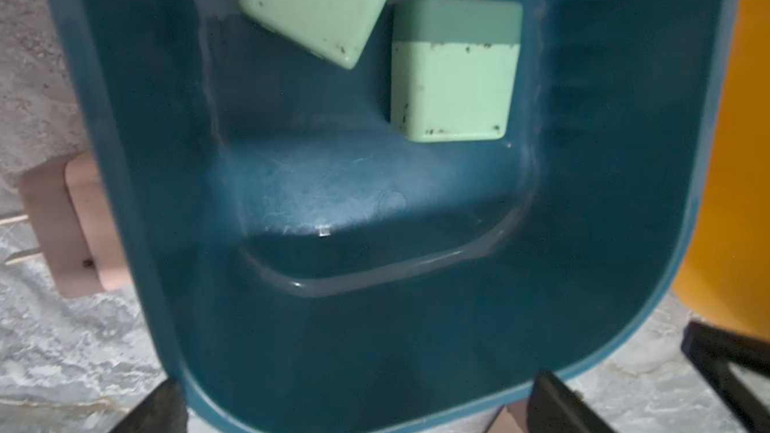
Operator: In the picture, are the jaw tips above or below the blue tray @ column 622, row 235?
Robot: below
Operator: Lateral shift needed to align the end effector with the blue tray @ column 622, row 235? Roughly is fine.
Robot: right: 10 centimetres
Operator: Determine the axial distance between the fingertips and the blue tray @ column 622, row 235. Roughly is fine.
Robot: 5 centimetres
